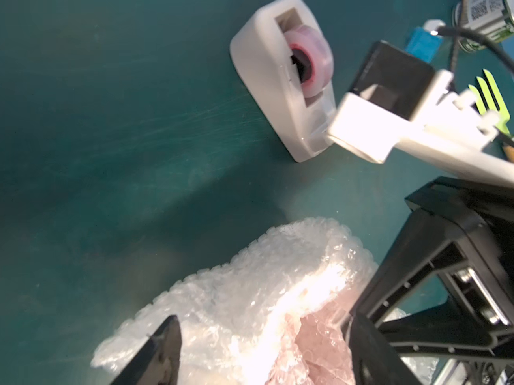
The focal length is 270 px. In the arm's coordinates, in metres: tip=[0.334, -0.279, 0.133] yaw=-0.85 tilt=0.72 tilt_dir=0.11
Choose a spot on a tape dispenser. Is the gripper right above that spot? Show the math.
Tape dispenser: pixel (281, 75)
Spot straight below the gripper: (197, 240)
Offset right in the image ≈ 0.047 m
Offset up in the image ≈ 0.113 m
Image right, in the arm's axes = (cos(yaw), sin(yaw)) = (cos(-0.85), sin(-0.85)) = (0.660, -0.751)
Image up, in the arm's axes = (-sin(yaw), cos(yaw)) = (0.751, 0.660)
Move = offset right × image right + offset up × image up = 0.047 × (0.660, -0.751) + 0.113 × (0.751, 0.660) = (0.116, 0.039) m
Target = tip + move = (0.334, -0.279) + (0.116, 0.039) = (0.450, -0.240) m
Length of the move = √(0.116² + 0.039²) = 0.122 m
Lined up (within 0.02 m)? 0.122 ≥ 0.02, so no
